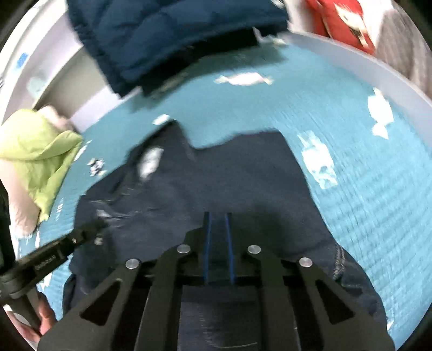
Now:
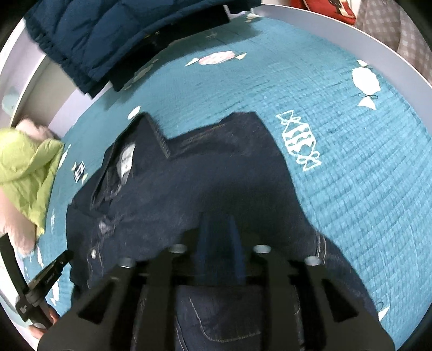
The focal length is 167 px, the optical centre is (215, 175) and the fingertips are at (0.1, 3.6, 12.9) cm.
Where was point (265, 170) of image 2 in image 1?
[287, 184]
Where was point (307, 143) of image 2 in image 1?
[325, 164]
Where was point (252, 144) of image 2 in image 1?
[274, 160]
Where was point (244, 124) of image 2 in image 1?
[268, 141]
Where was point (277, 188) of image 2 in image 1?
[298, 201]
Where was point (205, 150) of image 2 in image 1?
[229, 161]
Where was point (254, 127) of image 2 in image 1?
[277, 145]
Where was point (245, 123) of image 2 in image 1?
[269, 140]
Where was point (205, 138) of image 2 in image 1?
[229, 150]
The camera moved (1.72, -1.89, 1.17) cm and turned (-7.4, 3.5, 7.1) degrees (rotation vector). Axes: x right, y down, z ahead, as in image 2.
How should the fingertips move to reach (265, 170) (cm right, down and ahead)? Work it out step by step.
Same point in image 1: (287, 184)
Lens distortion: small
Without the rotation = (287, 184) rotated by (7.4, -3.5, -7.1) degrees = (275, 154)
Disparity in y = 154 - 170 = -16 px
Pixels from centre = 154 - 175 = -21 px
Depth = (focal length * move down - pixels from centre * move ahead) / disparity = (167 * (-1.89) - (-21) * 1.17) / (-16) = (-315.63 - (-24.57)) / (-16) = -291.06 / (-16) = 18.2 cm
Right of the camera ~ 5.6 cm
Down from the camera ~ -0.6 cm
Offset = (right, down, depth) - fingertips = (5.6, -0.6, 18.2) - (0.1, 3.6, 12.9) = (5.5, -4.2, 5.3) cm
Would closing now pinch that exact spot? no
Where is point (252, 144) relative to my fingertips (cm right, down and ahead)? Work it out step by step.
Same point in image 1: (274, 160)
Lens distortion: too large to triangulate
Depth ~ 20.4 cm
Right of the camera = (x - centre x) * depth / focal length = (252 - 215) * 20.4 / 167 = 4.5 cm
Down from the camera = (y - centre y) * depth / focal length = (144 - 175) * 20.4 / 167 = -3.8 cm
Offset = (right, down, depth) - fingertips = (4.5, -3.8, 20.4) - (0.1, 3.6, 12.9) = (4.4, -7.4, 7.5) cm
Would closing now pinch that exact spot? no
